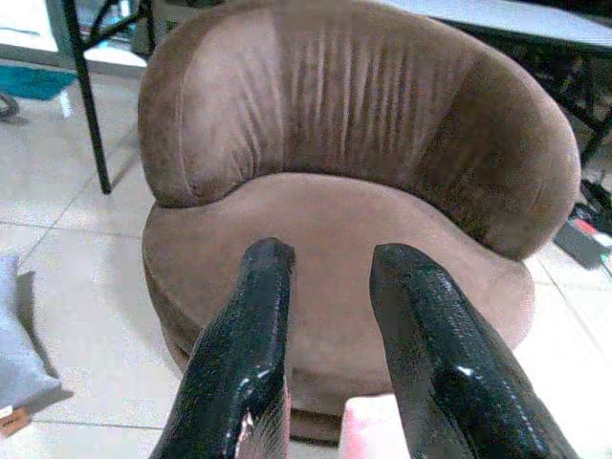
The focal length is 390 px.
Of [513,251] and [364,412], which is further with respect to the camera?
[513,251]

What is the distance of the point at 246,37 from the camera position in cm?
73.4

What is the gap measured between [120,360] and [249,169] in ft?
1.555

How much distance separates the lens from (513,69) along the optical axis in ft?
2.557

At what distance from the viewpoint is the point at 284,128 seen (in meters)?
0.817

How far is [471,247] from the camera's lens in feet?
2.454

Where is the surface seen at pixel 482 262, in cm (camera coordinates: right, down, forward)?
(32.5, 6.9, 71.3)

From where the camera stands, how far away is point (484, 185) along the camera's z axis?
765 mm

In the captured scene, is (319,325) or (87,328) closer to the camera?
(319,325)

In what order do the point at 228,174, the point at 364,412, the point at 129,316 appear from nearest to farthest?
the point at 364,412 → the point at 228,174 → the point at 129,316

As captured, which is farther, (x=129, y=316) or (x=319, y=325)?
(x=129, y=316)

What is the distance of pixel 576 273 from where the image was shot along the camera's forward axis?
126.3 cm

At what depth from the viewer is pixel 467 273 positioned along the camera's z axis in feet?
2.204

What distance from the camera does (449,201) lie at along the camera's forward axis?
0.823 m

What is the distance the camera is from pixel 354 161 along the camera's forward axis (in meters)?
0.870

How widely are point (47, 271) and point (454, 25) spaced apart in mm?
1158

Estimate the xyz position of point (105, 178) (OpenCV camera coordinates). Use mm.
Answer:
(-636, -148, 1220)

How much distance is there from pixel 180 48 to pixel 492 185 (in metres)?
0.629

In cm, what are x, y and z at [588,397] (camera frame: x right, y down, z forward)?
(65.7, 40.1, 90.1)

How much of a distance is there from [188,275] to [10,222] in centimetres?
80.9

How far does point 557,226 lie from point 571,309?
581 millimetres

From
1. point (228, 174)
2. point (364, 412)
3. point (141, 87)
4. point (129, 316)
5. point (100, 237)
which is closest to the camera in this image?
point (364, 412)

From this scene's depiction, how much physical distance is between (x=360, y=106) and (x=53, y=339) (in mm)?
817
